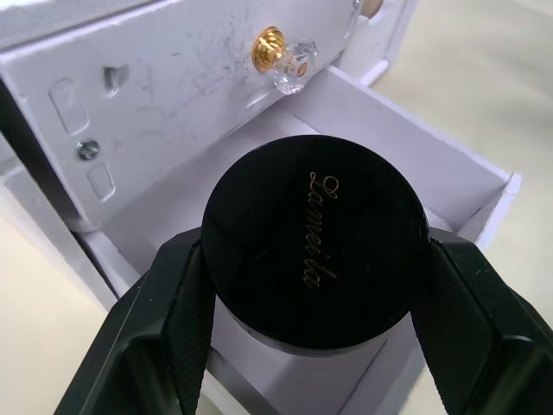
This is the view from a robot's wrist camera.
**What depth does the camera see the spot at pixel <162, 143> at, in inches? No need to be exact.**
It's about 4 in away.

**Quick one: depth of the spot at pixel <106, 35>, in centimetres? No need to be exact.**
The spot at pixel <106, 35> sits about 7 cm away.

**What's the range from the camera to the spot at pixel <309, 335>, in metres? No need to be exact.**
Estimated at 0.07 m.

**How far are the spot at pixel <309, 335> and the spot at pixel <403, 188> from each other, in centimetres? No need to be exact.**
About 4 cm apart.

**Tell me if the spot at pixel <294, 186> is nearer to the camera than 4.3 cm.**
no

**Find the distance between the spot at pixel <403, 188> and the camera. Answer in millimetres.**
Roughly 79 mm.

